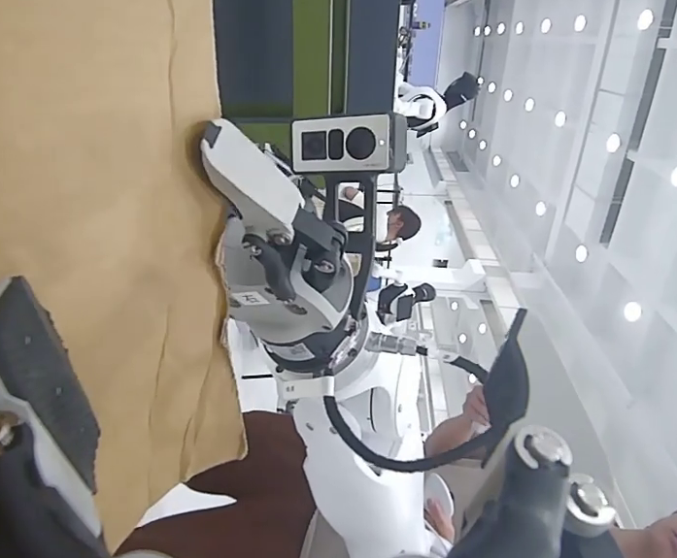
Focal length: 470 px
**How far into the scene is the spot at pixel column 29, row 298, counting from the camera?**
about 9.5cm

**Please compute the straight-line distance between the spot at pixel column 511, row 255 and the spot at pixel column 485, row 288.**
about 72.5cm

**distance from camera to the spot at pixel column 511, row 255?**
about 727.9cm

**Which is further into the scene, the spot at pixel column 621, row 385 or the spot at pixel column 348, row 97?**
the spot at pixel column 621, row 385

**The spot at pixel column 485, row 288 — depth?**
about 700.7cm

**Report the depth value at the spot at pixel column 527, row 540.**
about 6.7cm

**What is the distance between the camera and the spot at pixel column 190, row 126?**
about 16.7cm

